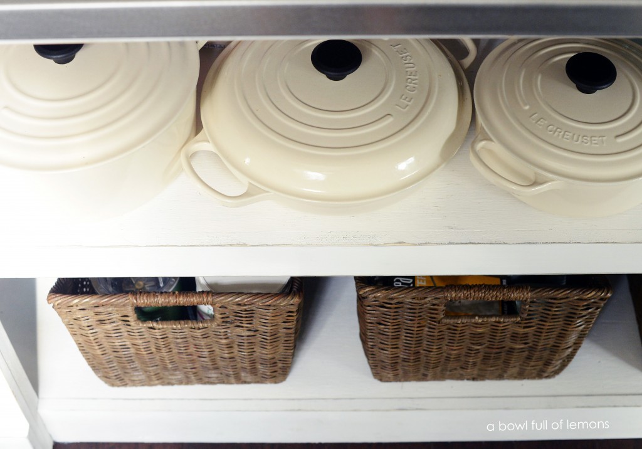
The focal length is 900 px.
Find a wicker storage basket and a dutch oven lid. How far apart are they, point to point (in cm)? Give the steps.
Wicker storage basket: at (186, 342), depth ≈ 121.2 cm
Dutch oven lid: at (336, 114), depth ≈ 97.0 cm
Difference in the image plane ≈ 33.9 cm
Depth difference = 121.2 − 97.0 = 24.2 cm
Distance = √(difference in the image plane² + depth difference²) = √(33.9² + 24.2²) = 41.7 cm
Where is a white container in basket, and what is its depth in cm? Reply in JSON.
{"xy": [237, 288], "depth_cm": 117.8}
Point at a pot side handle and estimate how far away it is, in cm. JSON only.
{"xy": [501, 179], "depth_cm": 98.9}
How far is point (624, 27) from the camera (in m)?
0.76
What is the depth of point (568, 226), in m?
1.03
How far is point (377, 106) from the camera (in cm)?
97.6
